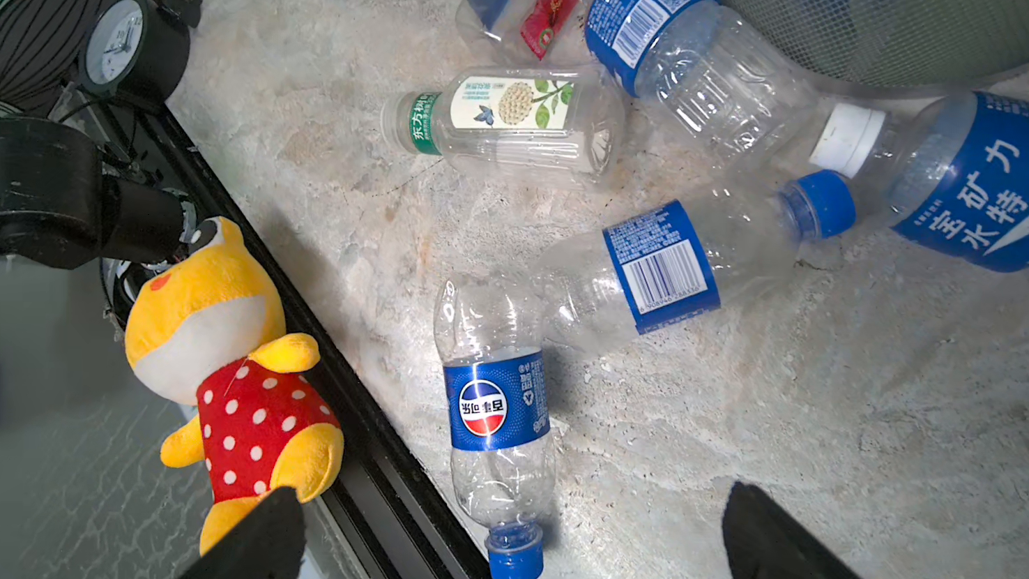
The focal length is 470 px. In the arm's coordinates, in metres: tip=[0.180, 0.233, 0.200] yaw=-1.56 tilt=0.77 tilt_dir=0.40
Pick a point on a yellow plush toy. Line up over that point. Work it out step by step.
Yellow plush toy: at (235, 354)
Going straight down, the gripper lands at: (623, 415)
Error right in the image ≈ -0.241 m
Error up in the image ≈ 0.035 m
Image right, in the arm's axes = (cos(yaw), sin(yaw)) = (cos(-1.56), sin(-1.56)) = (0.011, -1.000)
Image up, in the arm's axes = (-sin(yaw), cos(yaw)) = (1.000, 0.011)
Move = error right * image right + error up * image up = -0.241 * (0.011, -1.000) + 0.035 * (1.000, 0.011) = (0.032, 0.241) m
Target = tip + move = (0.180, 0.233) + (0.032, 0.241) = (0.212, 0.474) m
Length of the move = sqrt(0.032^2 + 0.241^2) = 0.243 m
Lined up already (within 0.02 m)? 0.243 >= 0.02, so no
